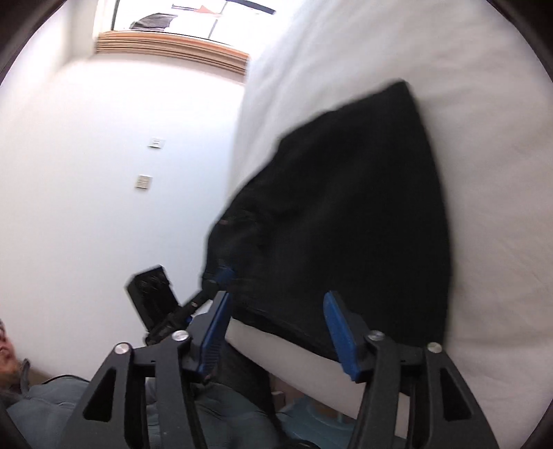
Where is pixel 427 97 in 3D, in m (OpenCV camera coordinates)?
(0.109, -0.102, 0.100)

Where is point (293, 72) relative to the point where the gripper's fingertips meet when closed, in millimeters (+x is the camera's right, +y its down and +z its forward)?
(28, -338, 171)

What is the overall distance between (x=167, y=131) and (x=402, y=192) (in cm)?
168.1

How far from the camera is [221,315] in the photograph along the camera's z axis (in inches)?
3.70

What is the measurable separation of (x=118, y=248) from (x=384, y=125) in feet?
4.493

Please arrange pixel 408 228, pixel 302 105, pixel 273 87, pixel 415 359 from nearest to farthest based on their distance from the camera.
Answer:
pixel 415 359 → pixel 408 228 → pixel 302 105 → pixel 273 87

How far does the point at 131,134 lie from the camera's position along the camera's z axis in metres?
1.160

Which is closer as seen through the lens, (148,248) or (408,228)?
(408,228)

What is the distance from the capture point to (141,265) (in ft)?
3.514

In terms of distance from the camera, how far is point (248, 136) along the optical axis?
445mm

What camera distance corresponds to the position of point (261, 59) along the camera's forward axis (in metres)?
0.546

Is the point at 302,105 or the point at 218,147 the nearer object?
the point at 302,105

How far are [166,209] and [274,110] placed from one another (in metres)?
1.110

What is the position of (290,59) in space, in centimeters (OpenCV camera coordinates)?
(2.9, -37.3, 32.5)

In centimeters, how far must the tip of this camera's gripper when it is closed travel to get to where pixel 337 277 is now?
6.9

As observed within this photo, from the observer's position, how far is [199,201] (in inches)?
52.45

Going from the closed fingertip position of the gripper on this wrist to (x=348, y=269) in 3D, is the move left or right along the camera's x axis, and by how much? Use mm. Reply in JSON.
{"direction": "right", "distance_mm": 58}

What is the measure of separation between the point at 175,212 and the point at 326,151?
1.251 metres

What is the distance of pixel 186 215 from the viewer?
4.162 feet

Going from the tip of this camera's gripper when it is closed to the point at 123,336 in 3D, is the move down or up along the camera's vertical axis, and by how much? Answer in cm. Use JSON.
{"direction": "down", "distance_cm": 54.7}

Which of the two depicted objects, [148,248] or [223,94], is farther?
[223,94]

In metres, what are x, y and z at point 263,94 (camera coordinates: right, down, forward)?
(-0.031, -0.339, 0.418)

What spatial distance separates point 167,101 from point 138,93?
1.040 ft

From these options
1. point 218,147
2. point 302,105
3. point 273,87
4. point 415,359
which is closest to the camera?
point 415,359

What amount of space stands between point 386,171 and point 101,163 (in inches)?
64.66

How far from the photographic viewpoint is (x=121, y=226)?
3.434ft

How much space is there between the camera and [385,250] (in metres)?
0.141
